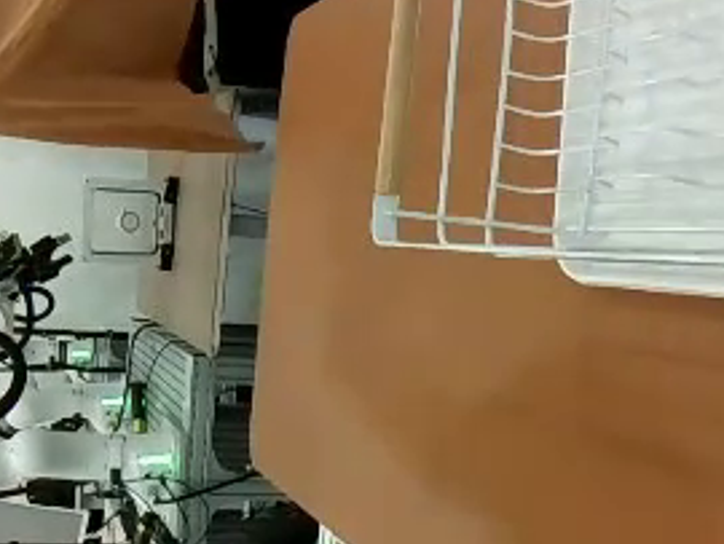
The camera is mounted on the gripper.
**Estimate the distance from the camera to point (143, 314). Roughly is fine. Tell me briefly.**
Close to 291 cm.

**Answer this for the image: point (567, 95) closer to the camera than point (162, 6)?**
Yes.

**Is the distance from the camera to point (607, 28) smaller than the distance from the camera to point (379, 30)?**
Yes.

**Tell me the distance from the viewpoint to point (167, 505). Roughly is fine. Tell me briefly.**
212 cm or so.

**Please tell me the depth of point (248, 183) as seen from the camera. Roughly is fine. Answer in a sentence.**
That's 229 cm.

